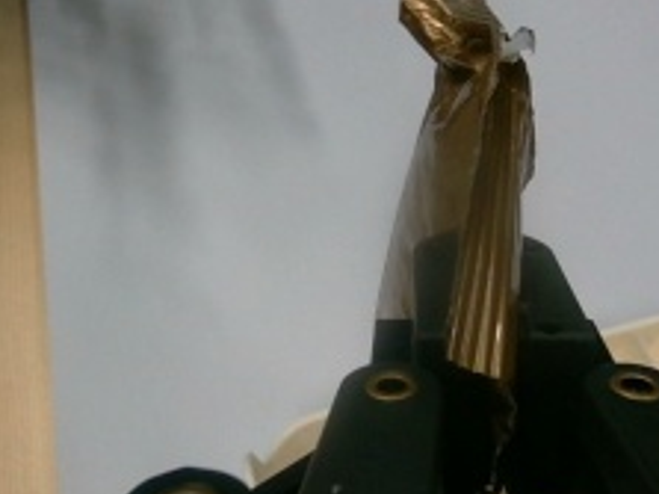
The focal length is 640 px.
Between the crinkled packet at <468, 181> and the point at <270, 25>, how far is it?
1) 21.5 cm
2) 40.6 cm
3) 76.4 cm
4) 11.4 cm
2
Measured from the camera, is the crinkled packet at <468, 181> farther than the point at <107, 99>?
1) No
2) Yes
1
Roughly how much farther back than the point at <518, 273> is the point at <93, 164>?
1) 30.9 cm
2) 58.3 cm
1
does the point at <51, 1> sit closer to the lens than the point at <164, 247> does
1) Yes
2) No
2
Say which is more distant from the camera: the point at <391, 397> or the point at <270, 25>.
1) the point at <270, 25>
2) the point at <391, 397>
1
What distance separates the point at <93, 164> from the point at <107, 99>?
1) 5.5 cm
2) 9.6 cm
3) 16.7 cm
1
